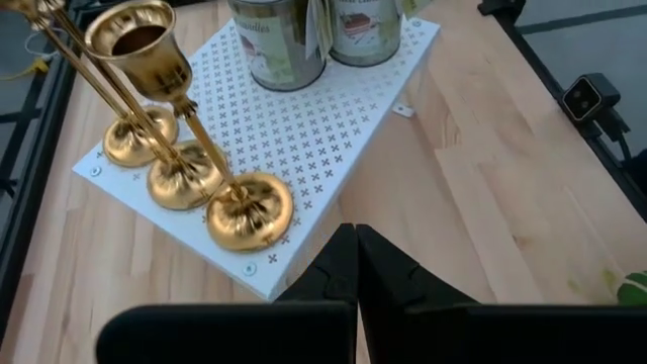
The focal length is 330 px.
(1) Who's closer to the camera, the surface at (391, 266) or the surface at (88, 101)? Answer in a sentence.
Solution: Of the surface at (391, 266) and the surface at (88, 101), nearest the camera position is the surface at (391, 266).
(2) Who's closer to the camera, the surface at (291, 74) or the surface at (162, 336)? Answer in a sentence.
Solution: Of the surface at (291, 74) and the surface at (162, 336), nearest the camera position is the surface at (162, 336).
(3) Who's closer to the camera, the surface at (497, 169) or the surface at (590, 282)? Answer in a sentence.
Solution: Of the surface at (497, 169) and the surface at (590, 282), nearest the camera position is the surface at (590, 282).
(4) Tell me the distance from the camera to the surface at (75, 341). Roughly is fine. Answer in a sentence.
Solution: In this image, the depth of the surface at (75, 341) is roughly 35 centimetres.
(5) Find the distance between the surface at (162, 336) and the surface at (497, 169). Roughly is fine. Answer in a sentence.
Solution: The surface at (497, 169) lies at a distance from the surface at (162, 336) of about 45 centimetres.
(6) Find the distance between the surface at (590, 282) and the surface at (291, 74). Roughly is fine. Answer in a sentence.
Solution: distance from the surface at (590, 282) to the surface at (291, 74) is roughly 38 centimetres
